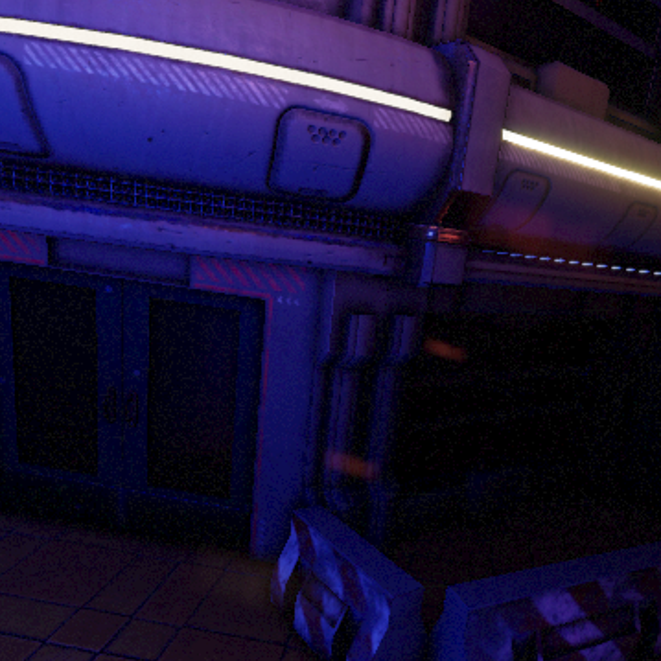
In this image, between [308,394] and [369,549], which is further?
[308,394]

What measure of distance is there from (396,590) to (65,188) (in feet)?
12.1

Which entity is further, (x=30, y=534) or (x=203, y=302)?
(x=30, y=534)

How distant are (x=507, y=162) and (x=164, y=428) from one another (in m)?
4.05

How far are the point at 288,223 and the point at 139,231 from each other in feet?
3.41

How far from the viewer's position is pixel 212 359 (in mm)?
5808

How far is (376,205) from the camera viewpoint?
183 inches

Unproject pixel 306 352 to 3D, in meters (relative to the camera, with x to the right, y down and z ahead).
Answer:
(-0.19, 0.23, 5.45)

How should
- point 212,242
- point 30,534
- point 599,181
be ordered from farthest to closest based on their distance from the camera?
point 30,534, point 599,181, point 212,242

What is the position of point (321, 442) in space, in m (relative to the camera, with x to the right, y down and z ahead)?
(-0.06, 1.09, 5.59)

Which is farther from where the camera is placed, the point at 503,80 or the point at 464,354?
the point at 464,354

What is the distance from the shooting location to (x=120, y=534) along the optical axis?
6.21 metres

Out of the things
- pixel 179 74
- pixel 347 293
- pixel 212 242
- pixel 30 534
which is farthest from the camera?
pixel 30 534

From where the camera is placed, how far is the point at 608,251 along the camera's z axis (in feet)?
21.6

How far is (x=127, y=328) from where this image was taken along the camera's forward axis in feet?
19.4

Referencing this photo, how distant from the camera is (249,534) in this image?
5950 millimetres

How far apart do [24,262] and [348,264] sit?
3.20 m

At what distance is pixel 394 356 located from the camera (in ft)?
18.2

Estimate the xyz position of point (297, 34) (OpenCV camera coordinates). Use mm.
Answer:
(-175, -1862, 4076)

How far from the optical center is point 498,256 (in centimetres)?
561

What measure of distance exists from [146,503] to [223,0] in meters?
4.54

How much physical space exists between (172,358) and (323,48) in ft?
10.3

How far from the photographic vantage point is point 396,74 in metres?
4.26
